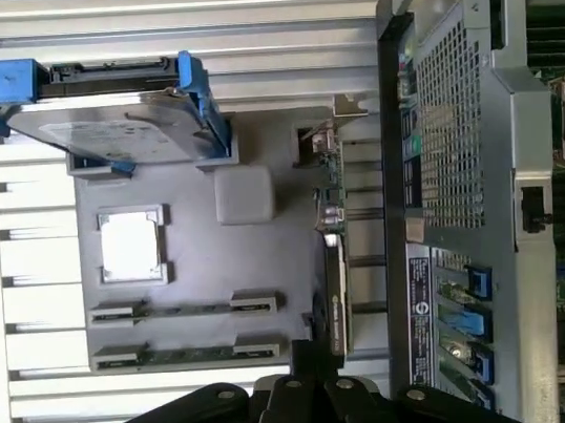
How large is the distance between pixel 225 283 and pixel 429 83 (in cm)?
21.1

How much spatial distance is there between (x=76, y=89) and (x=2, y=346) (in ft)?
0.88

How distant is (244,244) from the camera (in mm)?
336

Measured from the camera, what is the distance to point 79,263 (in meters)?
0.34

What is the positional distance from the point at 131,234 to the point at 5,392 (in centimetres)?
17.9

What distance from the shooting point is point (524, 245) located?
175 mm

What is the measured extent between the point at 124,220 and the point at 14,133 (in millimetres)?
127

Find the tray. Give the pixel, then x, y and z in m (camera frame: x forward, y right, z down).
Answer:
[195, 263], at (0.335, -0.071, 0.043)

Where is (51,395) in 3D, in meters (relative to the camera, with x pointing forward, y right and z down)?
(0.342, -0.197, 0.157)

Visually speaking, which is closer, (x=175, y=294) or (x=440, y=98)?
(x=440, y=98)

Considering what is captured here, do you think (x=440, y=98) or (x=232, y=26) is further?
(x=232, y=26)

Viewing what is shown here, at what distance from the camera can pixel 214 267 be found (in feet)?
1.10

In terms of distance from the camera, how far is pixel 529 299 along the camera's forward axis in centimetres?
17.4

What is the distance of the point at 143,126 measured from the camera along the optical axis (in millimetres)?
231

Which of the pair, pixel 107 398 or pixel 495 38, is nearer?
pixel 495 38

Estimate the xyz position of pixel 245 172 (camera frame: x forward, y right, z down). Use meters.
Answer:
(0.199, -0.018, -0.019)

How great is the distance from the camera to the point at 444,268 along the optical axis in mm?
299

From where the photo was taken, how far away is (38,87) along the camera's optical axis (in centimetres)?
18.8
